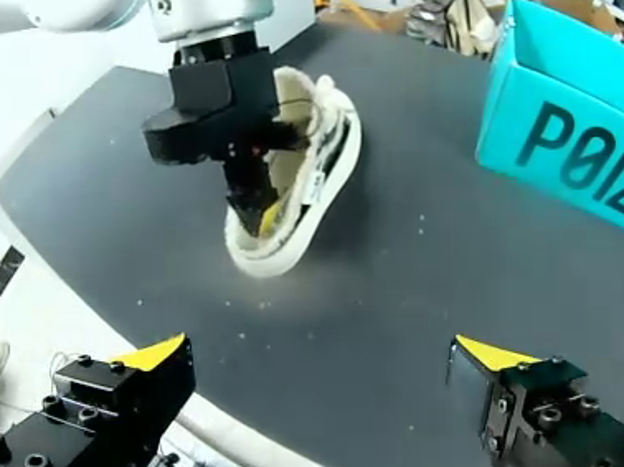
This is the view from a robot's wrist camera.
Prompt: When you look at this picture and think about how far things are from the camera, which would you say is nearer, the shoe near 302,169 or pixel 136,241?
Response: shoe near 302,169

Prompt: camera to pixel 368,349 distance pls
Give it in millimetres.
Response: 304

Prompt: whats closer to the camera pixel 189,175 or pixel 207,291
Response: pixel 207,291

